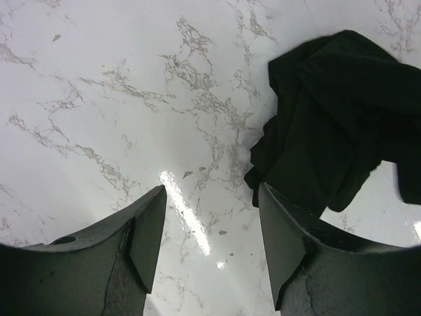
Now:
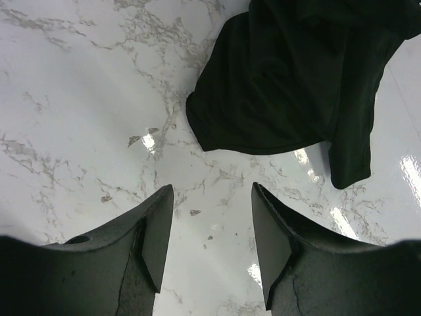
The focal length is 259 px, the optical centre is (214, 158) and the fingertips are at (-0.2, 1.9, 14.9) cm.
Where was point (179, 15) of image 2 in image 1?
[230, 96]
